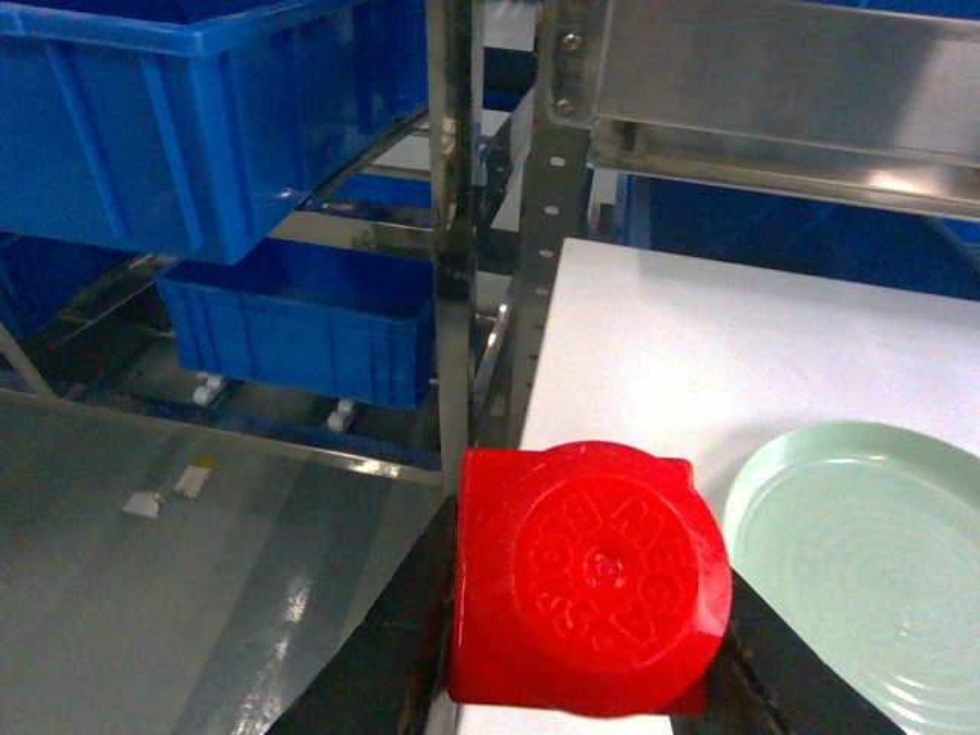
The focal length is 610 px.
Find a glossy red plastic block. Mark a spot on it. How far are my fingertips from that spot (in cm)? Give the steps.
Where the fingertips would meet: at (558, 518), depth: about 10.1 cm
Glossy red plastic block: at (593, 574), depth: about 6.6 cm
Ahead = object depth - fingertip depth = 6.6 - 10.1 = -3.5 cm
Right of the fingertips: about 0.1 cm
Down from the fingertips: about -0.2 cm
Distance = sqrt(ahead^2 + right^2 + down^2) = sqrt((-3.5)^2 + 0.1^2 + (-0.2)^2) = 3.5 cm
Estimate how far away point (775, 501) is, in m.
0.321
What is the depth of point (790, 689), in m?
0.064
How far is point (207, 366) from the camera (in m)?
0.982
